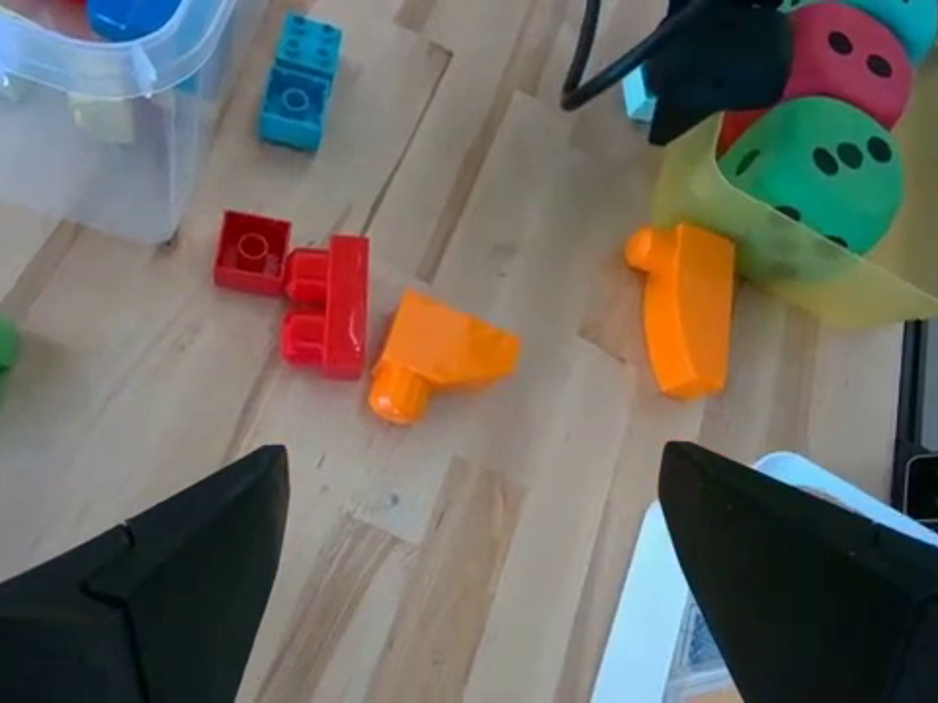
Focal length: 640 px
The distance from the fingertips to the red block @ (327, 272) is 0.211 meters.
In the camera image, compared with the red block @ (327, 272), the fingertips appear lower.
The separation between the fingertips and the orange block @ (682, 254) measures 0.296 meters.
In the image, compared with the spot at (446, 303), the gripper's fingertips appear lower.
